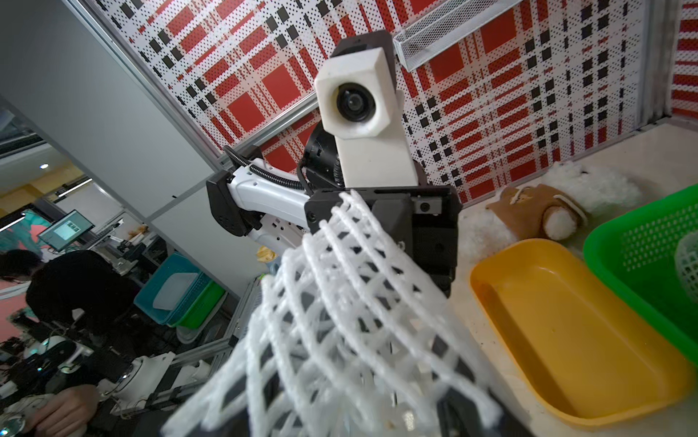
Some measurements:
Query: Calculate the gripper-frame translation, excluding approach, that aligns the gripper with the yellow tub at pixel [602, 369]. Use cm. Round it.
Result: About 33 centimeters right and 23 centimeters down.
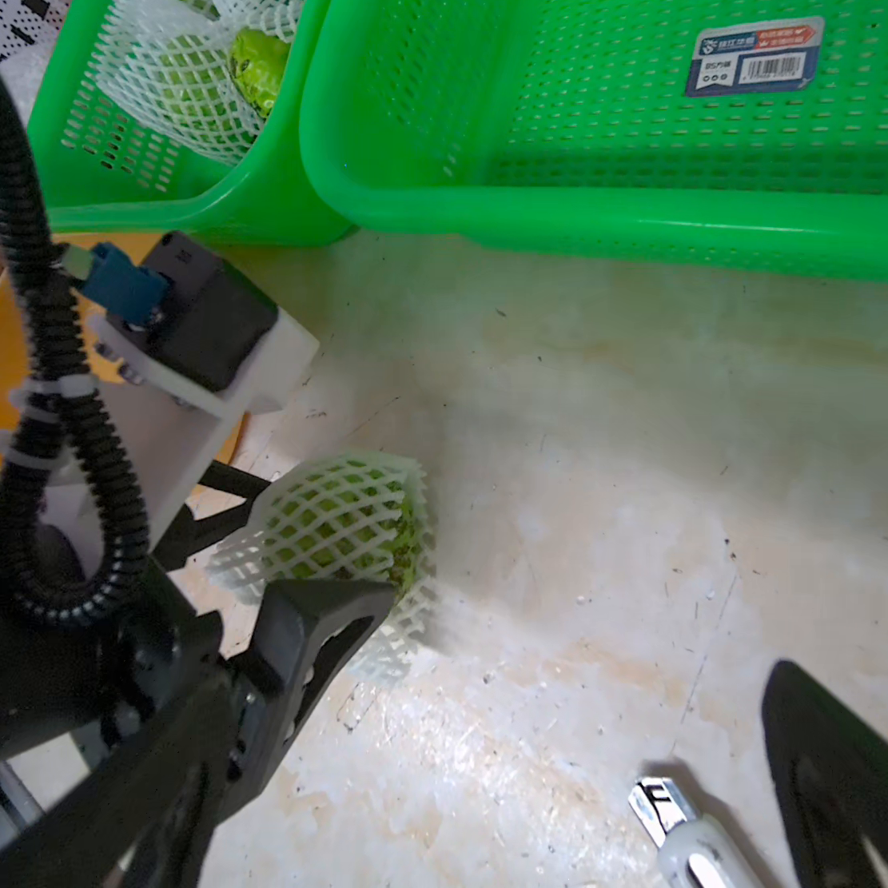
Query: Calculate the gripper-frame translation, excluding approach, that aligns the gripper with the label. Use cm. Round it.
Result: About 12 centimeters right and 11 centimeters up.
